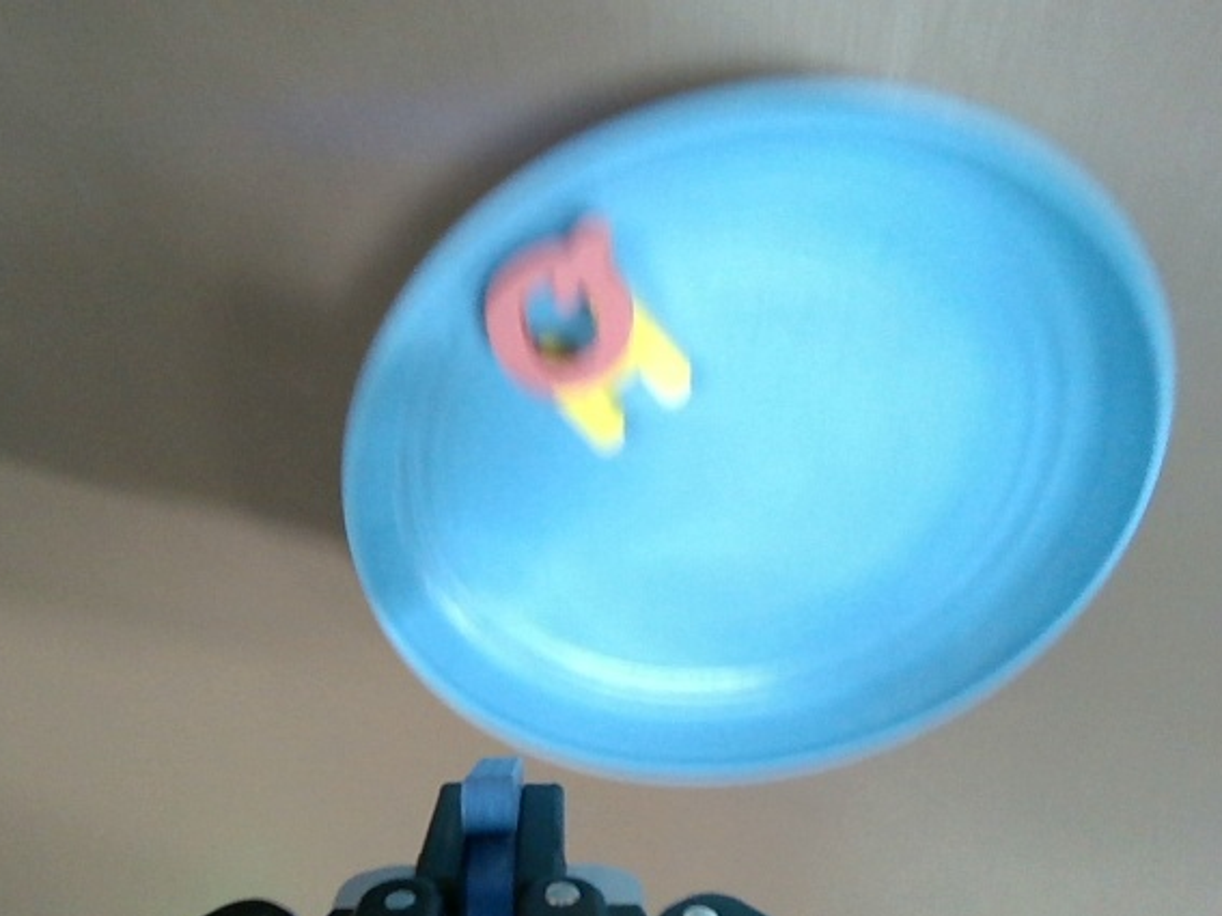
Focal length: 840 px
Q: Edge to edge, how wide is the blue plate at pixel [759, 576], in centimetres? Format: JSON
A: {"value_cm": 18.9}
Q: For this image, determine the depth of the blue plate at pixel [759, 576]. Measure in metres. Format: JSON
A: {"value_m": 0.242}
